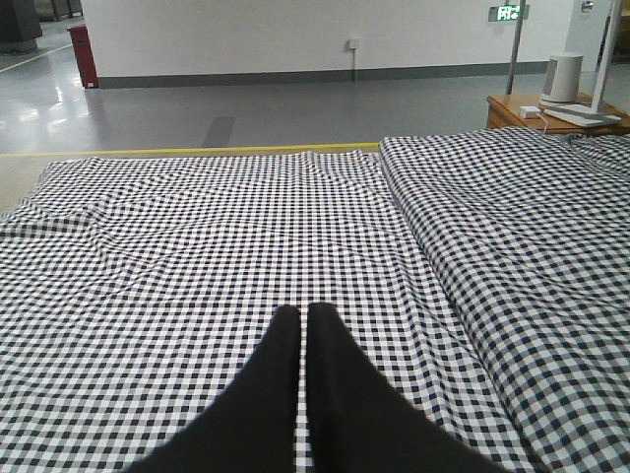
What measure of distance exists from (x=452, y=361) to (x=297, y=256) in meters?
0.380

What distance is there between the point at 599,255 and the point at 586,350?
0.802 feet

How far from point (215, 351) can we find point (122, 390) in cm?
13.9

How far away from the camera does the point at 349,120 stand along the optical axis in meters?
3.510

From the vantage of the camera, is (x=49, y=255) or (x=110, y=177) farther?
(x=110, y=177)

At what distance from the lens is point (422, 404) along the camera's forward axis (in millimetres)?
650

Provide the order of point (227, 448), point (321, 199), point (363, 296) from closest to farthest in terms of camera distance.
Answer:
point (227, 448) → point (363, 296) → point (321, 199)

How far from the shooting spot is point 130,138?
10.924 ft

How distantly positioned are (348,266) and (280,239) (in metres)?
0.178

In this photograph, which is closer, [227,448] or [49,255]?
[227,448]

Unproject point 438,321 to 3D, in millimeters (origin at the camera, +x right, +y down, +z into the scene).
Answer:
(219, 172, 794)

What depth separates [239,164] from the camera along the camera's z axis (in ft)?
4.866

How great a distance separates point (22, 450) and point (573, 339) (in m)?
0.709

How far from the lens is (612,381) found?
572 mm

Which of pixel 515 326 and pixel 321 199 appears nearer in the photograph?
pixel 515 326

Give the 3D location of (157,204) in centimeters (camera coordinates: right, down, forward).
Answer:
(-36.3, -2.8, 122.6)

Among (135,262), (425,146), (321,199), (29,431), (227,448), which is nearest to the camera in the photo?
(227,448)

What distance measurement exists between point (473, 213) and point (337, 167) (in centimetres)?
51.1

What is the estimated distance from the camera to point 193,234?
1.088 metres

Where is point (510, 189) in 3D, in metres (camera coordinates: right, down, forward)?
(0.457, -0.057, 1.088)

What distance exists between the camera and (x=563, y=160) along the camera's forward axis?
3.849 ft

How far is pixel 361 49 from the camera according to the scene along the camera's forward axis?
454.8cm

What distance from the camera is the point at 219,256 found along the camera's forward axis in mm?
1000
